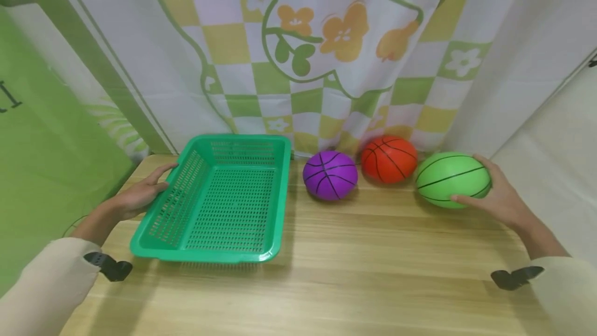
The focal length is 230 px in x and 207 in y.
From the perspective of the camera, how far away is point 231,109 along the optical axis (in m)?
0.530

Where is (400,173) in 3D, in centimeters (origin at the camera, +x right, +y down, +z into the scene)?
(24.4, 1.5, 51.8)

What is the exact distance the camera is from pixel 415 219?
1.679ft

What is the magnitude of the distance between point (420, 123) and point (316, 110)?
0.817 ft

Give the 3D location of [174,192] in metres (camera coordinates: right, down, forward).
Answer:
(-0.269, 0.060, 0.501)

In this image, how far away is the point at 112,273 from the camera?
1.178 ft

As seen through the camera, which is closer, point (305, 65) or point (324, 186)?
point (305, 65)

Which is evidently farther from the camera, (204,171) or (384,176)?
(204,171)

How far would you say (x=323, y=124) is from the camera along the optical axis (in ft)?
1.813

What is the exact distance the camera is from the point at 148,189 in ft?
1.406

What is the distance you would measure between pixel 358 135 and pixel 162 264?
1.771 feet

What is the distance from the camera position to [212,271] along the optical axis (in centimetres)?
46.2

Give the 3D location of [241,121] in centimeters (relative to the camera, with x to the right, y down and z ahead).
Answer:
(-13.3, -12.9, 56.3)

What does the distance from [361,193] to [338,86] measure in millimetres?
293

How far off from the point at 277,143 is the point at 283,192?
0.567 feet

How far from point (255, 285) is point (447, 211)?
46.2 cm

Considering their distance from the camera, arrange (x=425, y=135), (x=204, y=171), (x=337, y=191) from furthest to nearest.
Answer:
(x=204, y=171), (x=425, y=135), (x=337, y=191)

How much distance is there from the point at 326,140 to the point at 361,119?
0.107 meters

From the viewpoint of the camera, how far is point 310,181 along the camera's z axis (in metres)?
0.515

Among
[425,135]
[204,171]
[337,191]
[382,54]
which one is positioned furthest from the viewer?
[204,171]

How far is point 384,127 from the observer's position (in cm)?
56.2

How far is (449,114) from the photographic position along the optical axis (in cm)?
49.9

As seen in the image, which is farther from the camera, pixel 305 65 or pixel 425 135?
pixel 425 135
